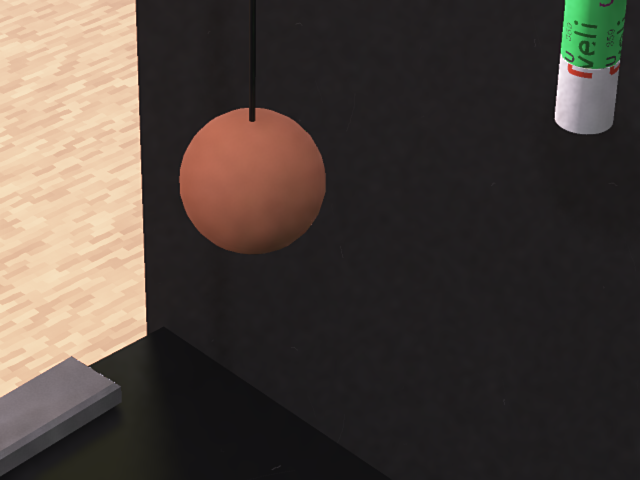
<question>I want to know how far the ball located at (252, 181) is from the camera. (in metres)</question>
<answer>~0.591 metres</answer>
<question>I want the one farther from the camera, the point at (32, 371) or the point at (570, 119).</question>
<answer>The point at (32, 371)</answer>
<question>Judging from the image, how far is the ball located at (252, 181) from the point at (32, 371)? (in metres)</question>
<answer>~1.346 metres</answer>
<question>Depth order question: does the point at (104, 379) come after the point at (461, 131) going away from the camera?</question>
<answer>Yes</answer>
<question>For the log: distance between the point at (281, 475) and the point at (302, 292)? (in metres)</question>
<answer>~0.073 metres</answer>
